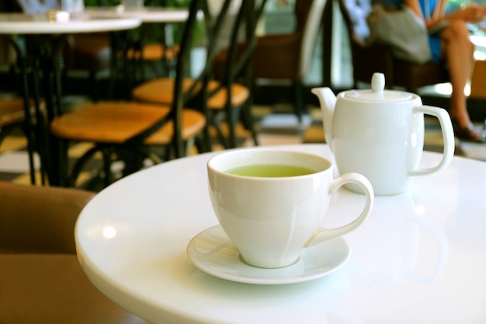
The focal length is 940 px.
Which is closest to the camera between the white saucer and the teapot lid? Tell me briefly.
The white saucer is closest.

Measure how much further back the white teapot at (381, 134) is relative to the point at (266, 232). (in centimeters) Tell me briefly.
18.4 centimetres.

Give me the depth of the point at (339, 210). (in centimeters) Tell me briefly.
About 100.1 centimetres from the camera.

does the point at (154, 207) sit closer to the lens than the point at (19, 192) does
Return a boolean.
true

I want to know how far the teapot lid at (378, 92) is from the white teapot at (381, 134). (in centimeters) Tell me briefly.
roughly 6.0 centimetres

